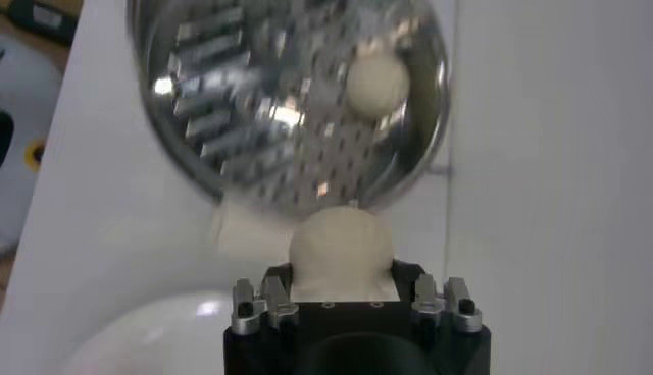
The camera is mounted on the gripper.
[request] Need depth of the point at (102,292) from the camera. A rough figure will do. Don't use digits.
[reply] Thirty-nine centimetres.
[request] Is the point at (137,52) further away from the camera than the point at (628,72)? Write 1 for yes and 0 for no.
[reply] 0
[request] The point at (256,119) is how far from the camera? A rough figure will do. Don't use digits.
[reply] Thirty-four centimetres.
[request] how far apart the point at (102,292) and the point at (406,40)
A rough figure will do. Don't use digits.
[reply] Forty-six centimetres.
